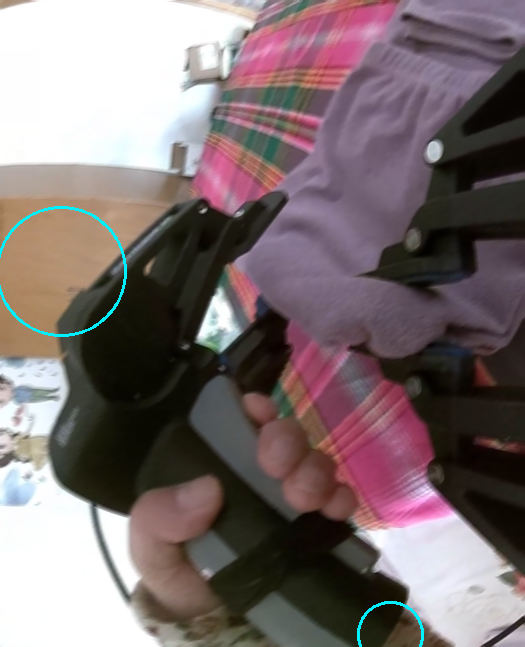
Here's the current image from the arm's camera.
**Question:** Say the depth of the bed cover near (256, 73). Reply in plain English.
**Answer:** 348 mm from the camera.

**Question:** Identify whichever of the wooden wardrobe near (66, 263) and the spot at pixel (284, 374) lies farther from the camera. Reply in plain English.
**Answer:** The wooden wardrobe near (66, 263) lies farther out.

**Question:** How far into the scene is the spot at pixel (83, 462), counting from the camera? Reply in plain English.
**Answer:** 68 mm.

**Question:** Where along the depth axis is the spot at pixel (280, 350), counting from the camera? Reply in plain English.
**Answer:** Close to 170 mm.

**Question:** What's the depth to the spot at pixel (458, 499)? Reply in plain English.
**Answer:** I'd say 53 mm.

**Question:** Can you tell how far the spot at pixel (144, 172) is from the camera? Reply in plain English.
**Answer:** About 1241 mm.

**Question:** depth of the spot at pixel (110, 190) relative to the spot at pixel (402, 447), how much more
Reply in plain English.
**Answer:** Around 762 mm deeper.

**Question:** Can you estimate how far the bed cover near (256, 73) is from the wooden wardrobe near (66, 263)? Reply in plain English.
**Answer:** About 936 mm apart.

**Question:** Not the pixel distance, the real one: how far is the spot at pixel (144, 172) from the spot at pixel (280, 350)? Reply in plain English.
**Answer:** 1454 mm or so.

